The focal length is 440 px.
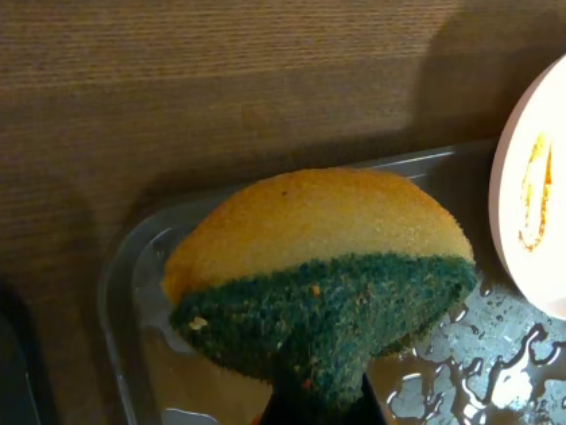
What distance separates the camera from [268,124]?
0.793ft

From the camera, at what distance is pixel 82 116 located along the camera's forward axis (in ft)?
0.73

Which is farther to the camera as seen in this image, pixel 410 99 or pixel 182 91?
pixel 410 99

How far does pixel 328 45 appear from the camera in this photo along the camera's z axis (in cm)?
24.6

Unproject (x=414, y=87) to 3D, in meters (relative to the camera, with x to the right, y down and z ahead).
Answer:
(0.080, -0.076, 0.259)

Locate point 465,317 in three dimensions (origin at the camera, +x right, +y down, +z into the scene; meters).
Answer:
(0.121, 0.069, 0.276)

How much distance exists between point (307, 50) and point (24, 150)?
0.491 ft

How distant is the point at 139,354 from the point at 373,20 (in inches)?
8.85

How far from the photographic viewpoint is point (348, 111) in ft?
0.82

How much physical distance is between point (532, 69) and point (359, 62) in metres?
0.13

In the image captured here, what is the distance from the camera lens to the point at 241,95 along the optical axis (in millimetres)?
238

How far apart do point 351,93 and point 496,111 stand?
0.335ft

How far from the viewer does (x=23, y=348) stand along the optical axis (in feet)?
0.73

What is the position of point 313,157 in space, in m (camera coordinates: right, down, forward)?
(0.018, -0.031, 0.248)

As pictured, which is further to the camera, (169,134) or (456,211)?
(456,211)

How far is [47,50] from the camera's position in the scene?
0.22 metres

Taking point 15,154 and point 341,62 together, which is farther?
point 341,62

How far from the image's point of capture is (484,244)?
10.89 inches

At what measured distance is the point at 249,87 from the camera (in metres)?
0.24

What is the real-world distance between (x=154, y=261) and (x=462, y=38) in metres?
0.23

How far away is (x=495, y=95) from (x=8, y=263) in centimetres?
29.0
